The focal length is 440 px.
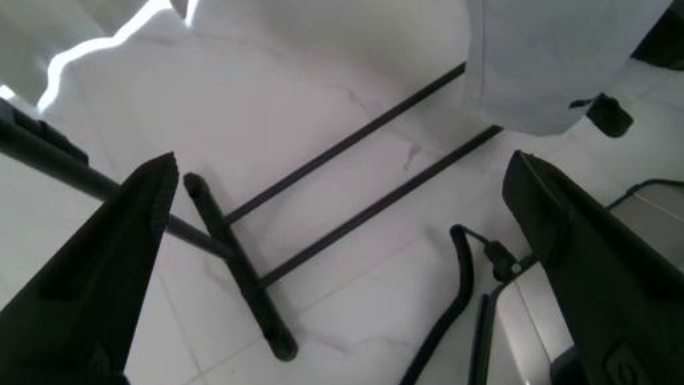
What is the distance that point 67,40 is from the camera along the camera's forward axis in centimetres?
95.9

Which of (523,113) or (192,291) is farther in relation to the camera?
(192,291)

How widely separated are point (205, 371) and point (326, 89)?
60.0cm

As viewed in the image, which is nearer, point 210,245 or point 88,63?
point 210,245

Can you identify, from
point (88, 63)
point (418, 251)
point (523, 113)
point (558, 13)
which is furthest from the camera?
point (88, 63)

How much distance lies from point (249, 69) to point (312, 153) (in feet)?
0.855

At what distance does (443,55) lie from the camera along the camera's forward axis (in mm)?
926

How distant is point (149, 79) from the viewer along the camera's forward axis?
38.30 inches

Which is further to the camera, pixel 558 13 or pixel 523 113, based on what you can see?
pixel 523 113

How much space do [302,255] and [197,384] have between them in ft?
0.961

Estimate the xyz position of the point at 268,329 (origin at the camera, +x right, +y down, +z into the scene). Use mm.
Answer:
(-128, 235, 742)

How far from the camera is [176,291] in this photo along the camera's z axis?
2.657ft

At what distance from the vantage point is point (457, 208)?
0.819 metres

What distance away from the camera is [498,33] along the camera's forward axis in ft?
1.490

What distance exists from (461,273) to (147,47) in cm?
87.1

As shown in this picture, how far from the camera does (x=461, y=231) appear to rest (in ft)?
2.608

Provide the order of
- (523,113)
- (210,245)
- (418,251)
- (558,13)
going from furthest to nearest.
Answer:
(418,251) → (210,245) → (523,113) → (558,13)

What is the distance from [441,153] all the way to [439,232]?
0.154 metres

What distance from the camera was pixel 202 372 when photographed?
76.2 cm

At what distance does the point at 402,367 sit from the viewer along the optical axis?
741 millimetres

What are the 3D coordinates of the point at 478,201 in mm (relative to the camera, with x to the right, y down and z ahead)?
(248, 16, 820)

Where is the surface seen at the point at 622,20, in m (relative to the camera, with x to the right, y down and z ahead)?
(0.245, -0.152, 0.395)

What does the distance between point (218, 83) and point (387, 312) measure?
60.8cm
